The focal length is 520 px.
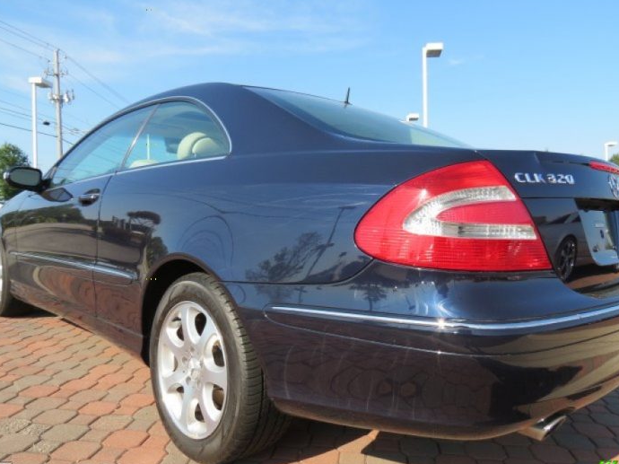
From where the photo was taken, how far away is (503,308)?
1422 millimetres

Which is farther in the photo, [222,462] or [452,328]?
[222,462]

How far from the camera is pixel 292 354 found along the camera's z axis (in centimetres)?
168

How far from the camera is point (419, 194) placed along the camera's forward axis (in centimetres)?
154

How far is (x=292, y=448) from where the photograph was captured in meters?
2.20

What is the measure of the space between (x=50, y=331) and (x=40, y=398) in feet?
4.90

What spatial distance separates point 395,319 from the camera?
4.83ft

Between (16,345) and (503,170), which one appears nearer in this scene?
(503,170)

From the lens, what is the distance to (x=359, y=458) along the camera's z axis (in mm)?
2129

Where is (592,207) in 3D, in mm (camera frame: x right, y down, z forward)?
(1026, -88, 1838)

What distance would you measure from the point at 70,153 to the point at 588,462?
3628mm

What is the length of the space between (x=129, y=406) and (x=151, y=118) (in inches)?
59.8

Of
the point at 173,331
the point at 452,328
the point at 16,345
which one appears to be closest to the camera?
the point at 452,328

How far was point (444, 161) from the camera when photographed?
1.58 m

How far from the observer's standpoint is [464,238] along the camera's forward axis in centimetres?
148

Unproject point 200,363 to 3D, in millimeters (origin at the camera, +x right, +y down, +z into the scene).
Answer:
(-428, 515, 2043)

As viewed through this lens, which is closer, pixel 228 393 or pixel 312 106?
pixel 228 393

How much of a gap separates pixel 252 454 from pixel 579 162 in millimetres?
1641

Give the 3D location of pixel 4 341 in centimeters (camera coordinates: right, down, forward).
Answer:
(-221, 79, 380)

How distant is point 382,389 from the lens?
4.97ft

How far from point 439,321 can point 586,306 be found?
1.77 ft

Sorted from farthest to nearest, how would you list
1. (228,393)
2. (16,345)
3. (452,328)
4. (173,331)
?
(16,345) > (173,331) > (228,393) > (452,328)

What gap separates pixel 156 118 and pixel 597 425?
276 cm
